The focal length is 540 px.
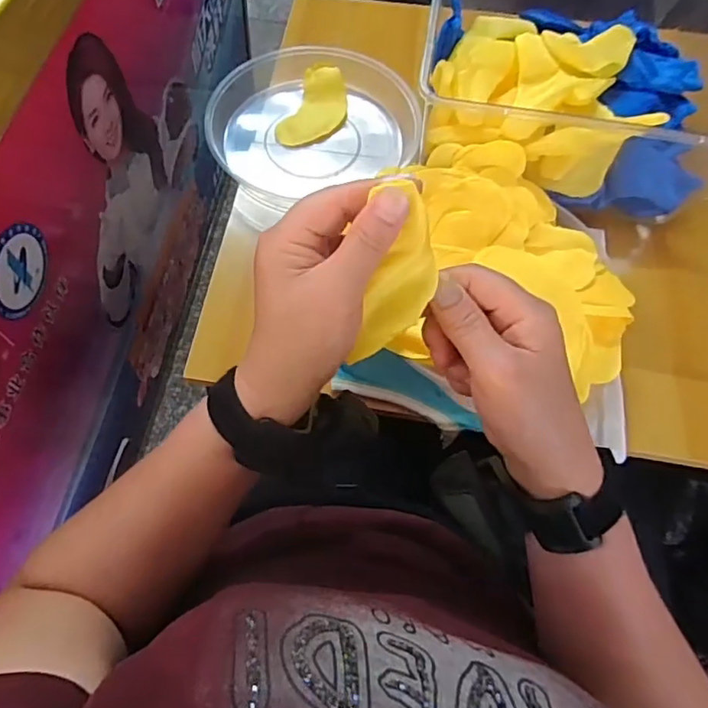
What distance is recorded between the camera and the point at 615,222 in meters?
0.619

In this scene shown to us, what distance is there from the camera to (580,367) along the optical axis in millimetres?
456

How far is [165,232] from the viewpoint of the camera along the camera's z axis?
2.648ft

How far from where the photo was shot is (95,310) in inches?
24.78

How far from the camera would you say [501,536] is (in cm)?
35.6

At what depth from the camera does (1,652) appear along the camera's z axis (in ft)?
0.930

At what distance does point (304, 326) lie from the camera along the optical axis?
28.3 cm

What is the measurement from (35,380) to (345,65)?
50.0 centimetres

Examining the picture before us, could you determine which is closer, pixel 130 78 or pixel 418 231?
pixel 418 231

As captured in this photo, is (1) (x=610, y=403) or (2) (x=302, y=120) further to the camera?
(2) (x=302, y=120)

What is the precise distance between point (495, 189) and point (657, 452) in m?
0.273

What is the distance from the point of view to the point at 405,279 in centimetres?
29.9

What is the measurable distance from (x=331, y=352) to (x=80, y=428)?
507 millimetres

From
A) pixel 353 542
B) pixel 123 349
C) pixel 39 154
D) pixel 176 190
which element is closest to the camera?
pixel 353 542

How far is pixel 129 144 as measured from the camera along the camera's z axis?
24.81 inches

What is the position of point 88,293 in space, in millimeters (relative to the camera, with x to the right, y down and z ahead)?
(-314, -73, 605)

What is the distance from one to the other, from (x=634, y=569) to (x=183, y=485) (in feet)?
0.872

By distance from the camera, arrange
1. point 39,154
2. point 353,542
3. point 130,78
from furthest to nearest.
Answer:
point 130,78 → point 39,154 → point 353,542

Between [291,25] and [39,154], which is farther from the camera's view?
[291,25]

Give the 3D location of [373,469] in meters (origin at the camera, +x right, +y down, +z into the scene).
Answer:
(0.017, 0.113, 0.570)

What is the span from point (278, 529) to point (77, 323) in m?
0.363

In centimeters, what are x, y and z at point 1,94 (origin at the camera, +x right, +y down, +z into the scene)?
(-27.2, -20.1, 37.3)

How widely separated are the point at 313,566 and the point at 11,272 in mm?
361
